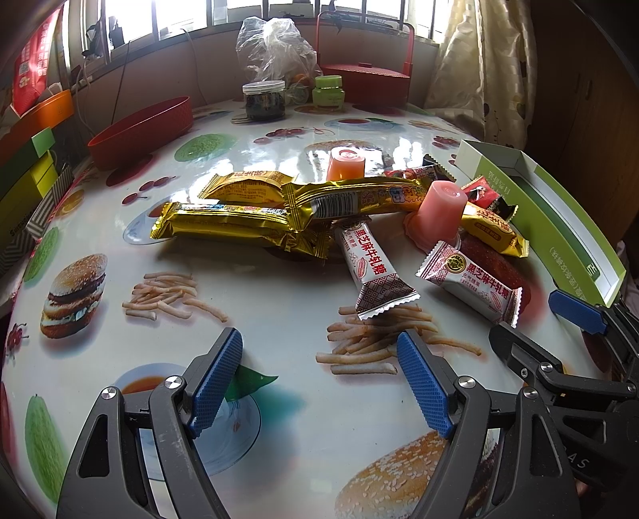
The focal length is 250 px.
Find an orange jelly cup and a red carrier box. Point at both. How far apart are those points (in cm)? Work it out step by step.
Orange jelly cup: pixel (346, 164), depth ≈ 15.6 cm
Red carrier box: pixel (366, 78), depth ≈ 36.7 cm
Gap across the image ≈ 30.9 cm
Depth gap = 36.7 − 15.6 = 21.1 cm
Straight-line distance = √(gap across the image² + depth gap²) = √(30.9² + 21.1²) = 37.4 cm
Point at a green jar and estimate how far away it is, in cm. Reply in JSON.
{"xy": [328, 93], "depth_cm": 34.6}
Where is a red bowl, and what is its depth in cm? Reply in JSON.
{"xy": [142, 132], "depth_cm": 25.0}
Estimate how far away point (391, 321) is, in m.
0.127
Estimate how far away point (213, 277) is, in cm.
14.4
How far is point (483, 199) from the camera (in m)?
0.180
